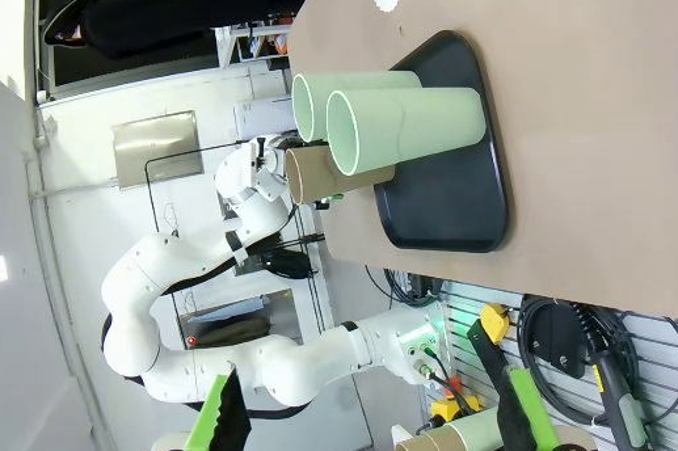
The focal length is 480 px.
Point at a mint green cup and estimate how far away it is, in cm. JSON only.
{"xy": [378, 126], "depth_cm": 43.8}
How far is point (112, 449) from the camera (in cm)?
368.9
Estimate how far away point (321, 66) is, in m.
0.938
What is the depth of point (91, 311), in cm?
378.8
